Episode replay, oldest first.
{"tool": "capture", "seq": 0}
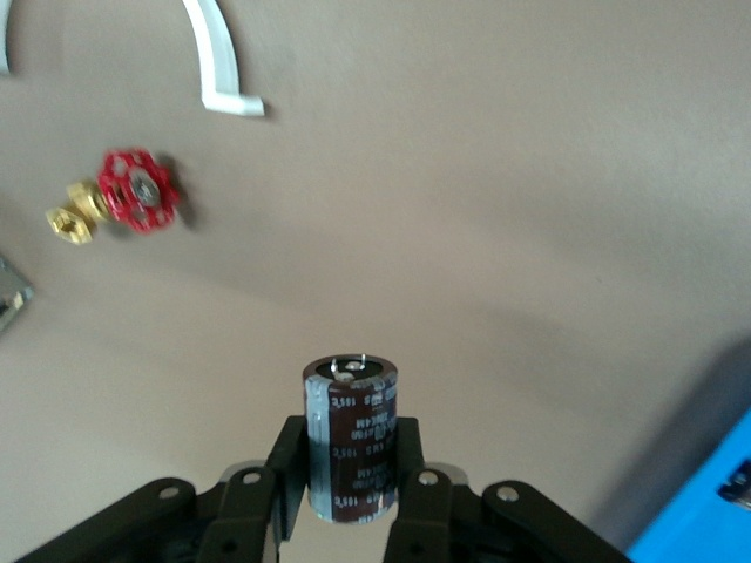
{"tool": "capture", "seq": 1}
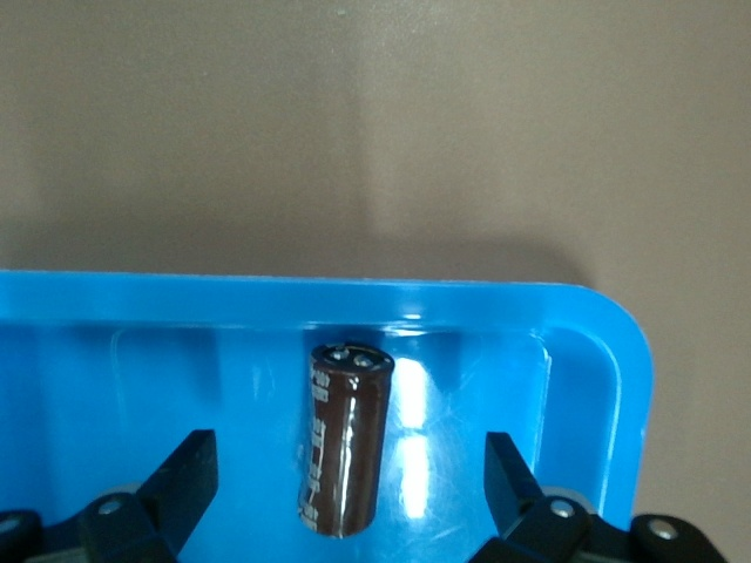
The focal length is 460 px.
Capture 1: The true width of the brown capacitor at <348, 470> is 24 mm.
